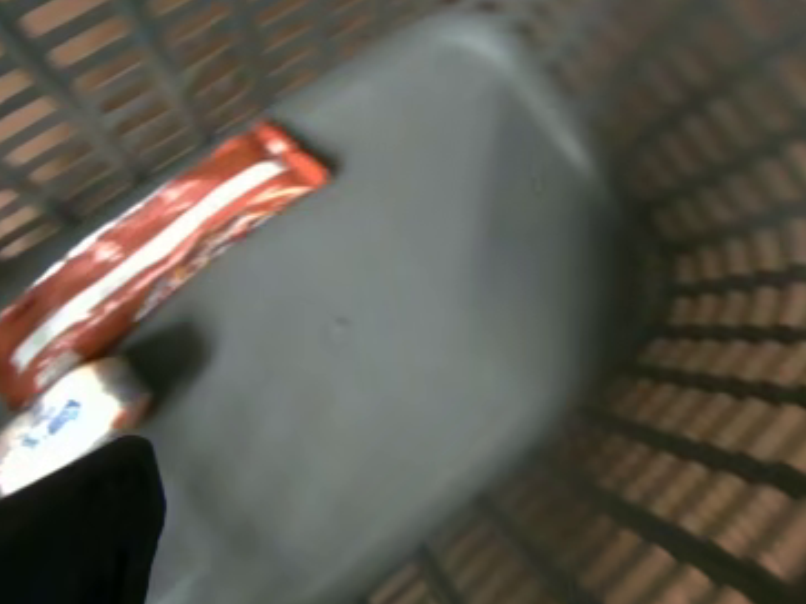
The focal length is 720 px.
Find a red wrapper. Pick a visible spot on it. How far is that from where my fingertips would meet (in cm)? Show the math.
Where the fingertips would meet: at (494, 480), depth ≈ 9.5 cm
Red wrapper: at (127, 267), depth ≈ 33.4 cm
Ahead = object depth − fingertip depth = 33.4 − 9.5 = 23.9 cm
Right of the fingertips ≈ -17.3 cm
Down from the fingertips ≈ -1.4 cm
Straight-line distance = √(ahead² + right² + down²) = √(23.9² + (-17.3)² + (-1.4)²) = 29.5 cm
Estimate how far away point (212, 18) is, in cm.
27.8
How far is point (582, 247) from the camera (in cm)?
42.2
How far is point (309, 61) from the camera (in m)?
0.366
